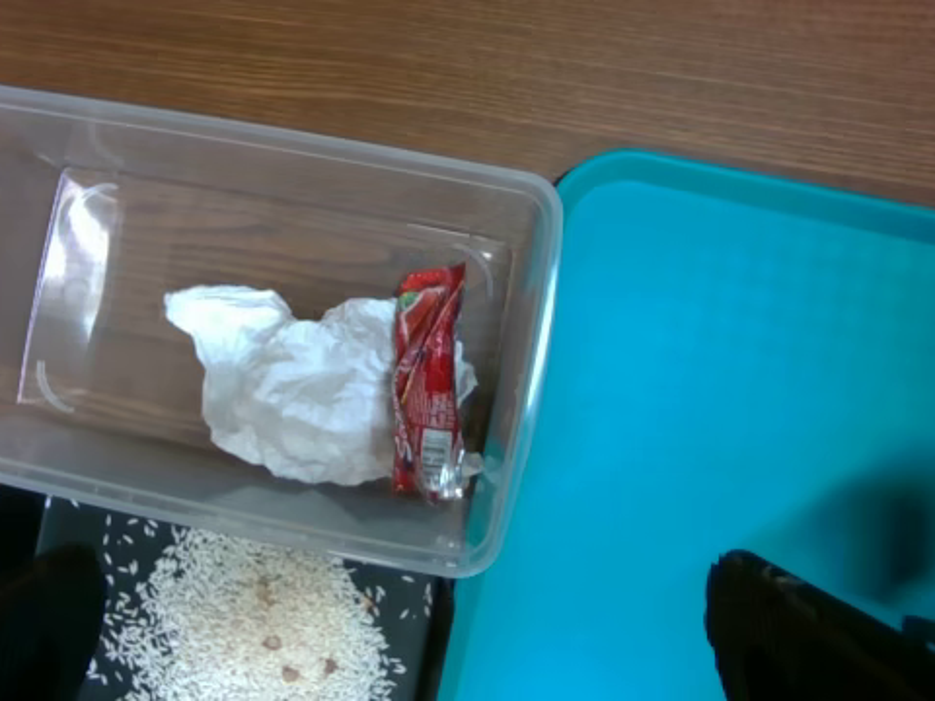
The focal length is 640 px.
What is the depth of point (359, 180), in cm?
32.6
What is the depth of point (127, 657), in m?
0.389
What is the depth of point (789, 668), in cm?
7.7
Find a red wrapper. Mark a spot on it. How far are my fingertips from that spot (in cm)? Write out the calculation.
Where the fingertips would meet: pixel (403, 573), depth: about 9.5 cm
Red wrapper: pixel (431, 291), depth: about 36.0 cm
Ahead = object depth - fingertip depth = 36.0 - 9.5 = 26.5 cm
Right of the fingertips: about 1.3 cm
Down from the fingertips: about -6.7 cm
Distance = sqrt(ahead^2 + right^2 + down^2) = sqrt(26.5^2 + 1.3^2 + (-6.7)^2) = 27.4 cm
